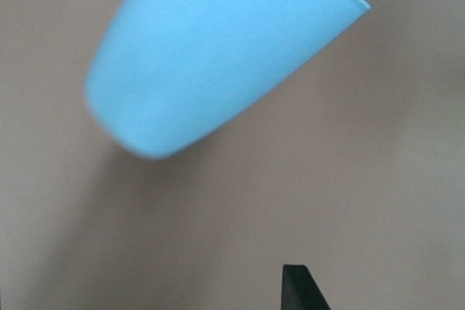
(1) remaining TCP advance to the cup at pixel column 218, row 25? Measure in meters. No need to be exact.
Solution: 0.07
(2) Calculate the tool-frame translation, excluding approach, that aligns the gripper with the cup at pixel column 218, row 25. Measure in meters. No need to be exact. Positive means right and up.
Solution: +0.03, +0.09
